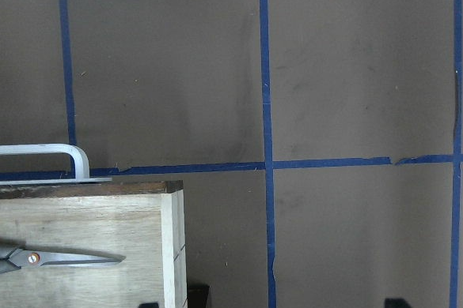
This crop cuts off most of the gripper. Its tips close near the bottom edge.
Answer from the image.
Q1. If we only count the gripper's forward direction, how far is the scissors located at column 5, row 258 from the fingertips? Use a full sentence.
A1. The approach-axis offset between the TCP and the scissors located at column 5, row 258 is 18 centimeters.

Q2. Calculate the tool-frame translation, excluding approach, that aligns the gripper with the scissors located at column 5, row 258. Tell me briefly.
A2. Go 23 centimeters left and 4 centimeters down.

